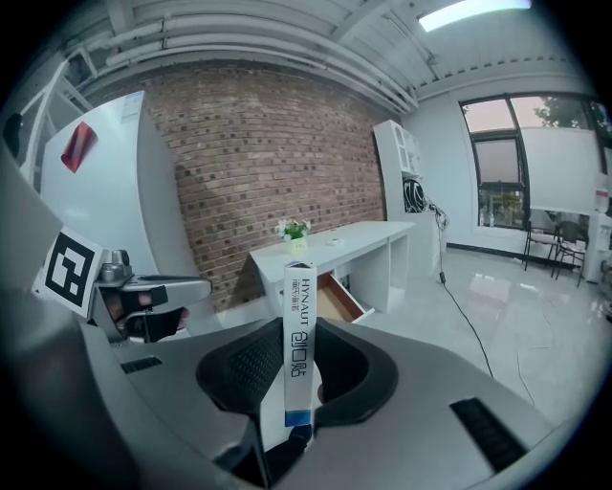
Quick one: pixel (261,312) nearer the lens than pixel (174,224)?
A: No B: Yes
A: No
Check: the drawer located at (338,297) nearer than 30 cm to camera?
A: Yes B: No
B: No
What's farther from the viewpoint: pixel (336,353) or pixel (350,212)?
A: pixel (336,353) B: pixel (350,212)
B: pixel (350,212)
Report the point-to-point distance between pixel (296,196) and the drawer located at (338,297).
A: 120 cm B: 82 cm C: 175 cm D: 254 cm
B: 82 cm
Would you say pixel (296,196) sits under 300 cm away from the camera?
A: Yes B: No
A: Yes
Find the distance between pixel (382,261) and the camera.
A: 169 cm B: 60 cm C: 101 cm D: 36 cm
C: 101 cm
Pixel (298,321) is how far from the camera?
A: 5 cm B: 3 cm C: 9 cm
C: 9 cm
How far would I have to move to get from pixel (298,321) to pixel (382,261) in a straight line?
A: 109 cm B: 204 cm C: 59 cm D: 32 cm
A: 109 cm
